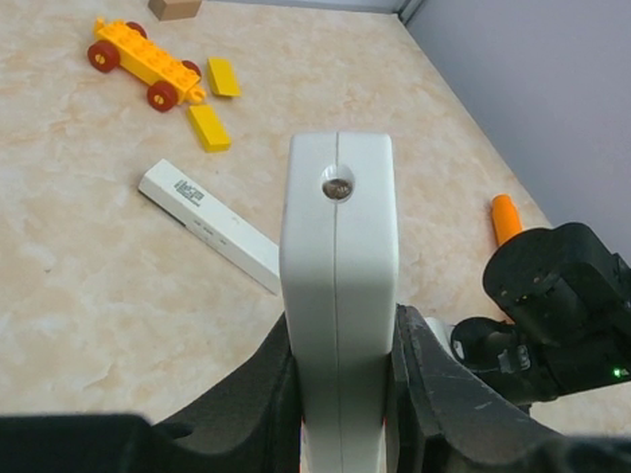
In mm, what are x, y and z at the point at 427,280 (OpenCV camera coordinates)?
(122, 47, 624)

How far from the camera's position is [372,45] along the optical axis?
0.849m

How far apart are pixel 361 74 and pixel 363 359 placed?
725 millimetres

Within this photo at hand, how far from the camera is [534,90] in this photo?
85.2cm

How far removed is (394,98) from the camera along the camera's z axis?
2.612 feet

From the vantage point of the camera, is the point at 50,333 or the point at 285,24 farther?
the point at 285,24

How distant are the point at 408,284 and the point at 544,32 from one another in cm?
47.3

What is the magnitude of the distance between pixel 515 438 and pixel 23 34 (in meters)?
0.600

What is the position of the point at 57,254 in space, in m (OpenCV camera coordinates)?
(-0.192, 0.014, 0.446)

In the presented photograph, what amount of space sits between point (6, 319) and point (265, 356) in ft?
1.171

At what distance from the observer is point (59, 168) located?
1.601 ft

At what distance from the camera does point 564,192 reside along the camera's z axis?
33.15 inches

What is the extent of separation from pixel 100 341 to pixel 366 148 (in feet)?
1.208

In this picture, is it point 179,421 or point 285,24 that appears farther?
point 285,24

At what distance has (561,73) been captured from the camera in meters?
0.817

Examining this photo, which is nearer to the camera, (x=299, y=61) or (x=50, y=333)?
(x=50, y=333)

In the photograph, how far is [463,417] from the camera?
0.080 meters

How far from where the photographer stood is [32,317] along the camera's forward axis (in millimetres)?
412

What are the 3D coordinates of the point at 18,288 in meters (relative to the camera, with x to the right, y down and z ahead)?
(-0.207, 0.036, 0.418)

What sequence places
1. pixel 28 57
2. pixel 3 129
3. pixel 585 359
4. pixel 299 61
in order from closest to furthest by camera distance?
pixel 585 359, pixel 3 129, pixel 28 57, pixel 299 61

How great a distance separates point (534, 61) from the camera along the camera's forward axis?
2.770 ft

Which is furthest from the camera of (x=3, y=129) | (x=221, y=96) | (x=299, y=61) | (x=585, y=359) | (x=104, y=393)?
(x=299, y=61)

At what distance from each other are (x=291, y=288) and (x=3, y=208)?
41.8 centimetres
